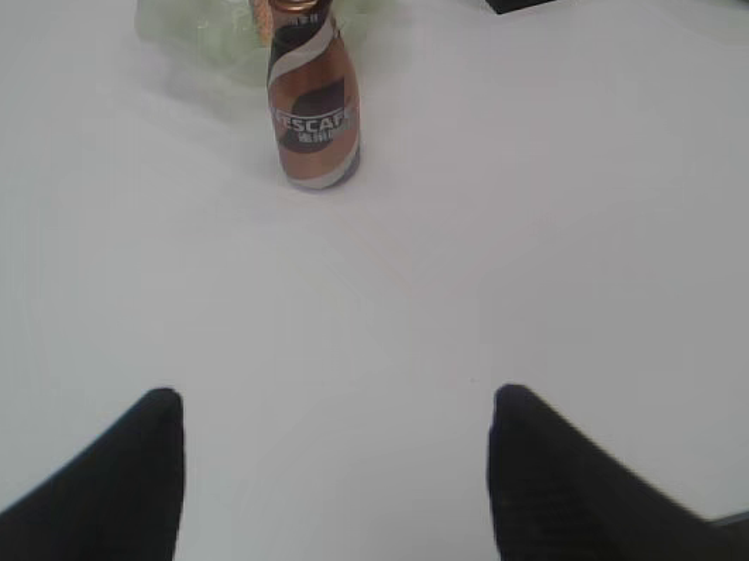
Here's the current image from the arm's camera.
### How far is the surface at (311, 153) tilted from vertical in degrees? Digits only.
0

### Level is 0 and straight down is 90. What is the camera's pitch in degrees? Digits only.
54

